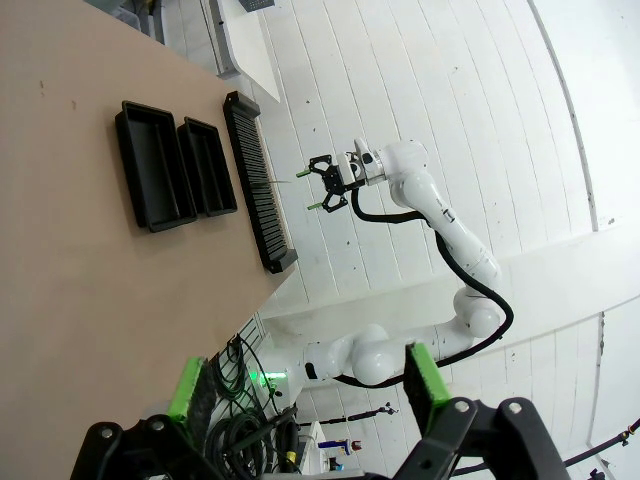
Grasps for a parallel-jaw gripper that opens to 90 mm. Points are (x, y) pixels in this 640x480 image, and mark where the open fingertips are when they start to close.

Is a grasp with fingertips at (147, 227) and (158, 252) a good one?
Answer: No

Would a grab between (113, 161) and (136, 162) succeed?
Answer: Yes

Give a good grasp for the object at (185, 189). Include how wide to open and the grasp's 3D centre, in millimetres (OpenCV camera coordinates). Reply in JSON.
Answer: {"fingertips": [[166, 211], [175, 238]], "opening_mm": 44, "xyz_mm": [-230, -29, 524]}

